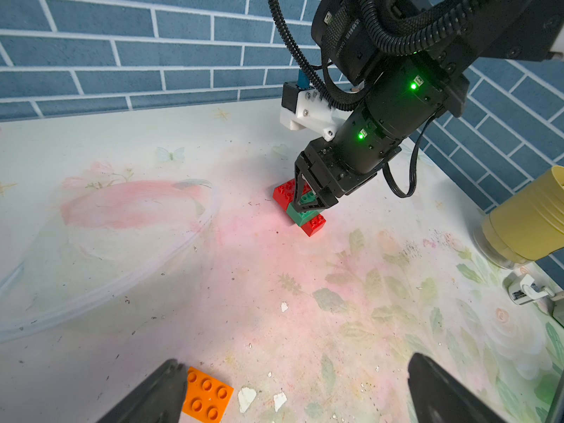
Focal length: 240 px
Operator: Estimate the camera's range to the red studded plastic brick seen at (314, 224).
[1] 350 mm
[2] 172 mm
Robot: 1
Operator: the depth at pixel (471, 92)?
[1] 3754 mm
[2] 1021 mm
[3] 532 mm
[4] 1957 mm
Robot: 3
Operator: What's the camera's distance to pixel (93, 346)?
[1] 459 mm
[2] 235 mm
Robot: 2
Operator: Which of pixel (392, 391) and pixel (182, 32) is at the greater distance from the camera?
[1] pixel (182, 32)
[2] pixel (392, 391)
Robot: 1
